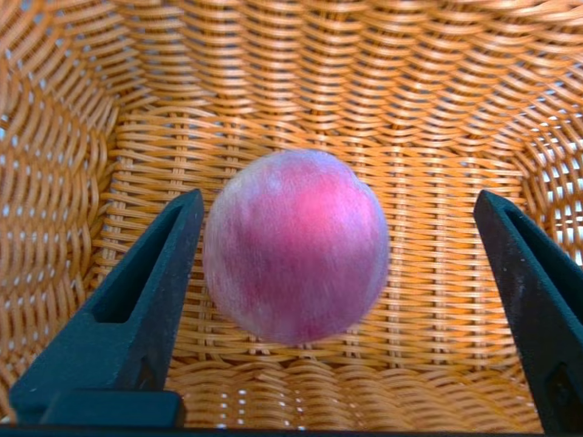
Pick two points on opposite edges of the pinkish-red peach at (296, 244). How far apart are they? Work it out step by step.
Real size ≈ 6.8 cm
Endpoints: (296, 150), (296, 345)
Size in the image = 345 - 150 = 195 px
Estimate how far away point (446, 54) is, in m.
0.17
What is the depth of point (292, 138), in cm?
20.5
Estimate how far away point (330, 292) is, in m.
0.13
